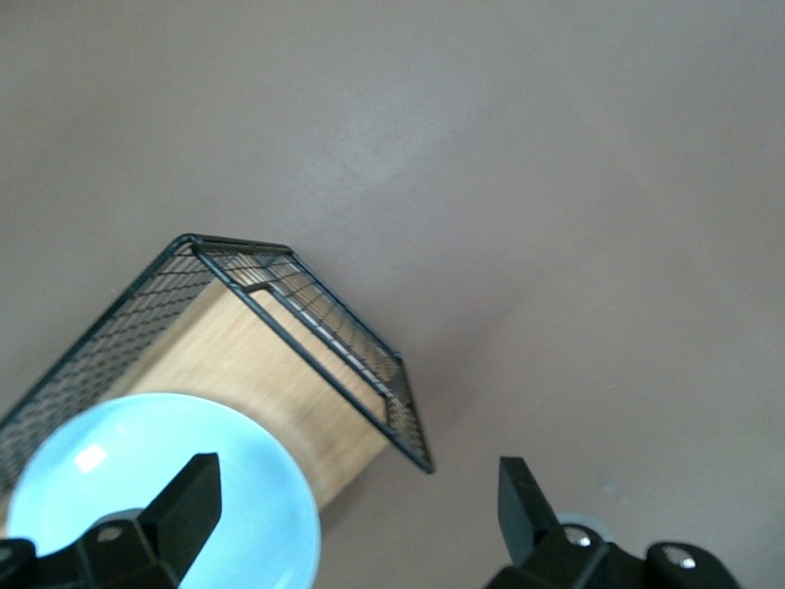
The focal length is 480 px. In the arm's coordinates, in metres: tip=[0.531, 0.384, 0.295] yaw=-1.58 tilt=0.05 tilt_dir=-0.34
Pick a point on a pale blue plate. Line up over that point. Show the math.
Pale blue plate: pixel (107, 460)
Spot straight below the gripper: (368, 419)
Error right in the image ≈ -0.169 m
Error up in the image ≈ -0.051 m
Image right, in the arm's axes = (cos(yaw), sin(yaw)) = (cos(-1.58), sin(-1.58)) = (-0.009, -1.000)
Image up, in the arm's axes = (-sin(yaw), cos(yaw)) = (1.000, -0.009)
Move = error right * image right + error up * image up = -0.169 * (-0.009, -1.000) + (-0.051) * (1.000, -0.009) = (-0.049, 0.169) m
Goal = tip + move = (0.531, 0.384) + (-0.049, 0.169) = (0.482, 0.553) m
Length of the move = sqrt((-0.049)^2 + 0.169^2) = 0.176 m
Lined up before the move (within 0.02 m)? 0.176 >= 0.02, so no
